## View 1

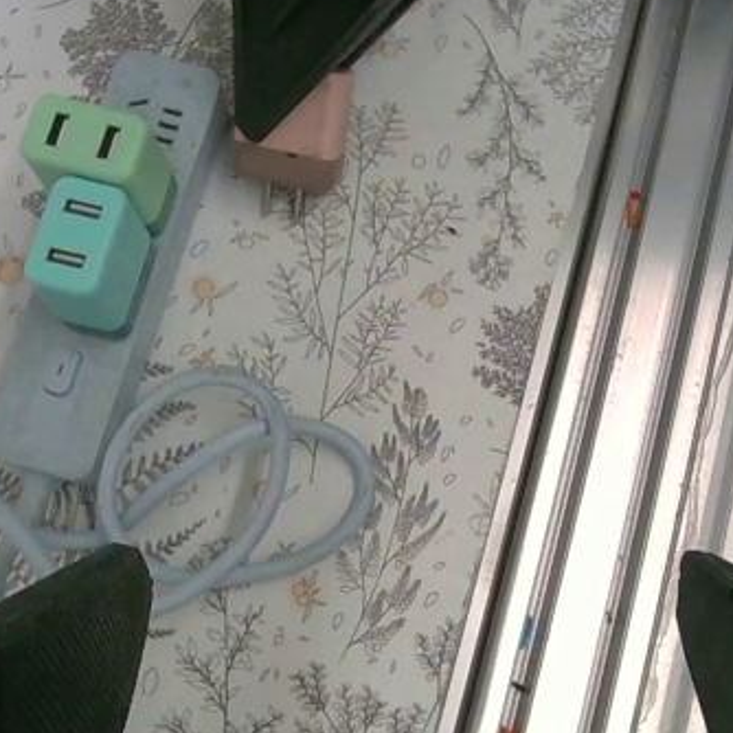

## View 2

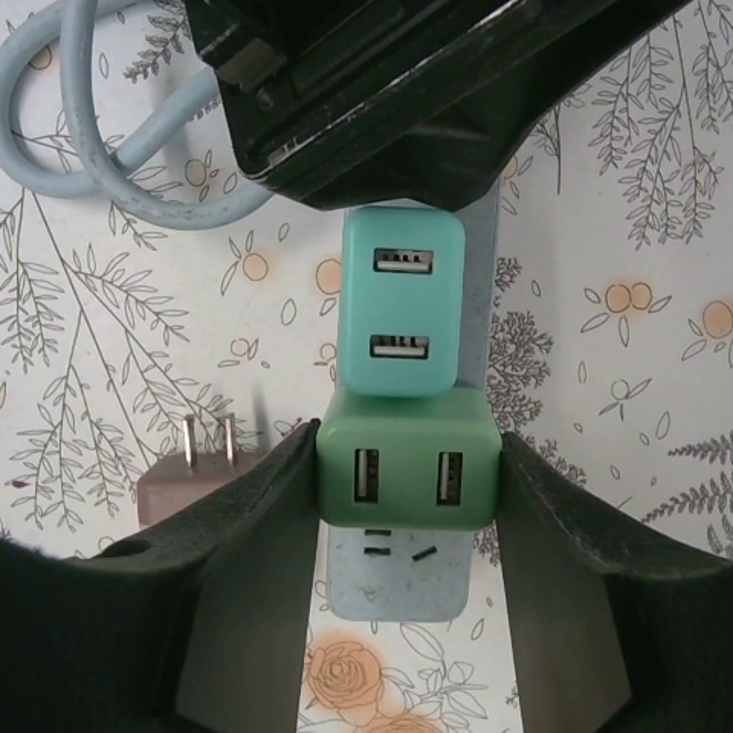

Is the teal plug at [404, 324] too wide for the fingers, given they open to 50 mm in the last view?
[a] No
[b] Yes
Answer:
[a]
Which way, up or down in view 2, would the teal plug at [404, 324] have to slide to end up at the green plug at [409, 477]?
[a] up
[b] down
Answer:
[b]
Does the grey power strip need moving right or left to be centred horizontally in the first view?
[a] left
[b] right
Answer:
[b]
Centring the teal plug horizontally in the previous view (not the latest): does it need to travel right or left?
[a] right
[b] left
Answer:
[a]
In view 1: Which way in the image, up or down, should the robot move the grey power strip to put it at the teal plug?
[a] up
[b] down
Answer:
[a]
